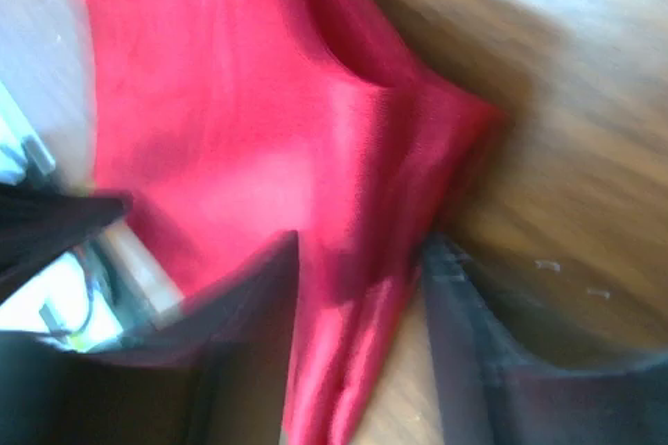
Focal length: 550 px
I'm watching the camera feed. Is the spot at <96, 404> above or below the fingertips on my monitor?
Below
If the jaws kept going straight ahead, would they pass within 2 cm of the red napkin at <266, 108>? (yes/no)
No
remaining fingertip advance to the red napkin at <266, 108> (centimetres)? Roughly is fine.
5 cm
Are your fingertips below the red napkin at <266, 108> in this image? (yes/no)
Yes
